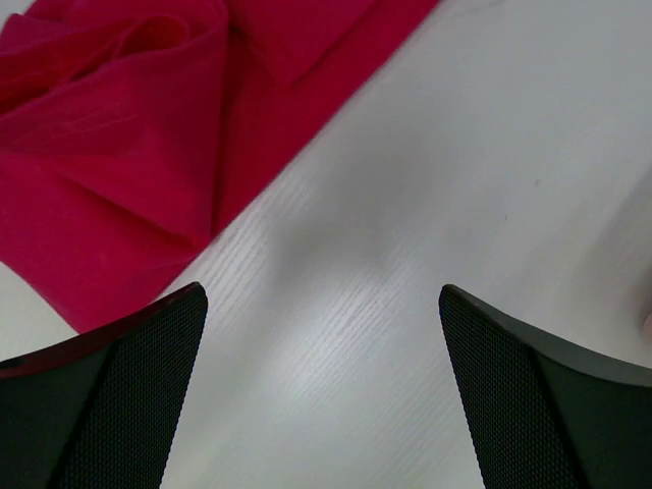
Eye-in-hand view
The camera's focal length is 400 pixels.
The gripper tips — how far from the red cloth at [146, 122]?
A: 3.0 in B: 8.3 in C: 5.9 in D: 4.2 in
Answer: D
